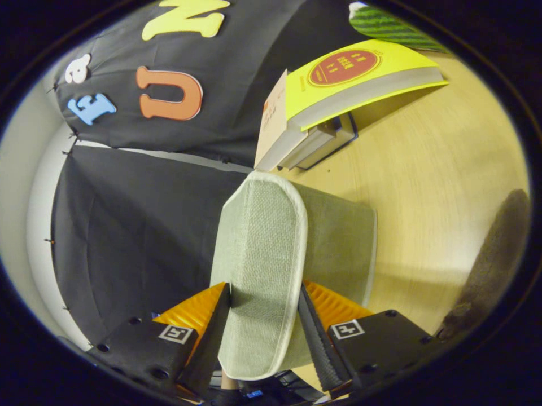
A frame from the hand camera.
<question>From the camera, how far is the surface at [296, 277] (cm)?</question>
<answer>12.2cm.</answer>
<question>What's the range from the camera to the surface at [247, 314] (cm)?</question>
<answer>11.2cm.</answer>
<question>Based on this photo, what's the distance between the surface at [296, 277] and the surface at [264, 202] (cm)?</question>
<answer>6.8cm.</answer>
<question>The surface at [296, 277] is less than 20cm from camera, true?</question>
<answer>Yep.</answer>
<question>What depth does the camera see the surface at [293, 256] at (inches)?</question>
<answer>5.0in.</answer>
